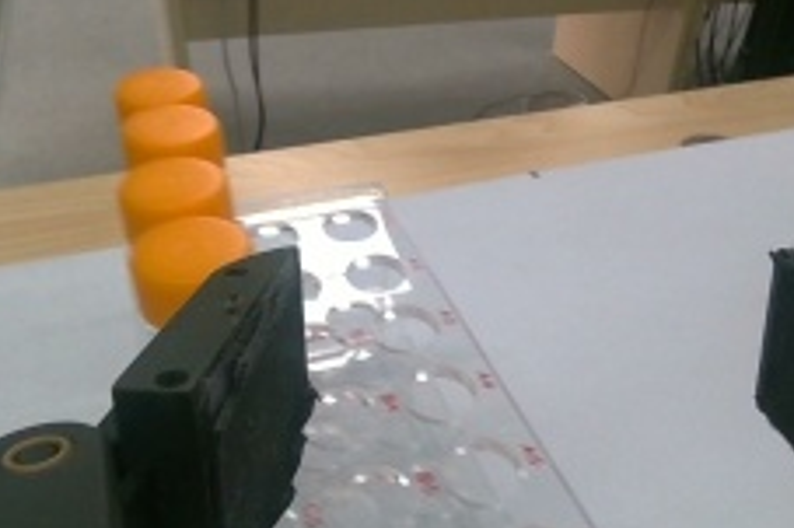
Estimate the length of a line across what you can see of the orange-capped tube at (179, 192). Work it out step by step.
Actual size ~ 1.9 cm
Endpoints: (122, 202), (225, 184)
Size in pixels = sqrt((225 - 122)**2 + (202 - 184)**2) = 105 px
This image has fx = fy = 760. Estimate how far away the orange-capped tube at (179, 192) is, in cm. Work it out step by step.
Distance from the camera = focal length * actual size / size in pixels = 760 * 1.9 / 105 = 13.8 cm
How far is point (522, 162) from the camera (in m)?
0.453
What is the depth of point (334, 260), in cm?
21.6
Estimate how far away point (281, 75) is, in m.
2.117
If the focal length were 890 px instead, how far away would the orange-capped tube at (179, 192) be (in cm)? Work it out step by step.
Distance from the camera = focal length * actual size / size in pixels = 890 * 1.9 / 105 = 16.1 cm
